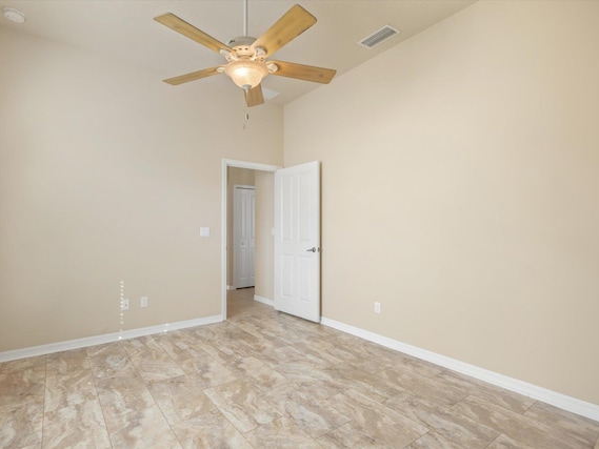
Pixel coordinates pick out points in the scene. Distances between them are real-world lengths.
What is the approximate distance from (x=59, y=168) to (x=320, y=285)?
3247 millimetres

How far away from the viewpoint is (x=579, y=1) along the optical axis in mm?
2236

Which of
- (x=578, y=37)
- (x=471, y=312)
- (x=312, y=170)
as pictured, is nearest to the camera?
(x=578, y=37)

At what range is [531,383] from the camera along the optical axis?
2421 millimetres

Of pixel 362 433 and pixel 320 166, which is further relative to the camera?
pixel 320 166

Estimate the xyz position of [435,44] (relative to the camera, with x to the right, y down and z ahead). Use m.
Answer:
(1.26, -1.68, 2.99)

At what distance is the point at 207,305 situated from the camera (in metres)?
4.06

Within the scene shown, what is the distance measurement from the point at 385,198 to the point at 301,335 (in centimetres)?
185

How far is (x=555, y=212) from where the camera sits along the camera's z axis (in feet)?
7.68

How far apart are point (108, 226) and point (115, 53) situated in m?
1.88

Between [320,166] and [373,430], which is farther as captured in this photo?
[320,166]

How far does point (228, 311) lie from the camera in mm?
4646

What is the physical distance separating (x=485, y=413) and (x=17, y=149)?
4477 millimetres

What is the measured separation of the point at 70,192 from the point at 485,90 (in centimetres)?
402

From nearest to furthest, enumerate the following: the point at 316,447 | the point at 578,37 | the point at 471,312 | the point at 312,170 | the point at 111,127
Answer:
the point at 316,447
the point at 578,37
the point at 471,312
the point at 111,127
the point at 312,170

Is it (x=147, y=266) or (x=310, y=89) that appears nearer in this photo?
(x=147, y=266)

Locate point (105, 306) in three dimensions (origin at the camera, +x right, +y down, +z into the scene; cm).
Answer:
(-213, 90, 333)

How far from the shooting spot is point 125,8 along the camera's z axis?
2.59m

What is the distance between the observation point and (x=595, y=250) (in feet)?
7.15

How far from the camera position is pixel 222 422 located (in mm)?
1990

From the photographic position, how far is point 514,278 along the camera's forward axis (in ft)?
8.29

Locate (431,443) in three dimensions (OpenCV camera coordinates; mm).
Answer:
(761, 1276, 1862)

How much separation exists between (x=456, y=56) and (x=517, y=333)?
2389 millimetres
